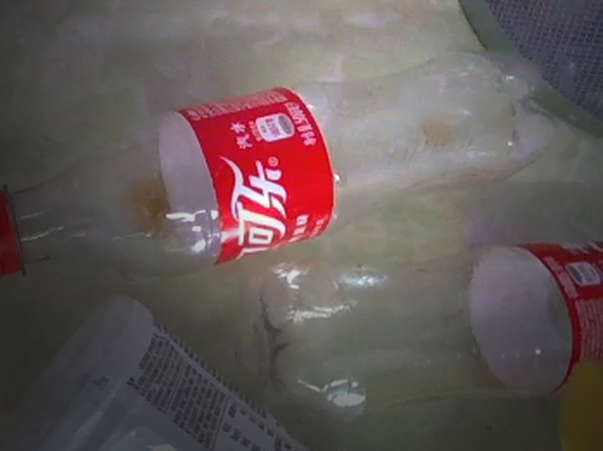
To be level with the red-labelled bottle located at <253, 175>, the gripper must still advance 130 millimeters.
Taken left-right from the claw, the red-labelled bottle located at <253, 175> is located 9 millimeters to the right.
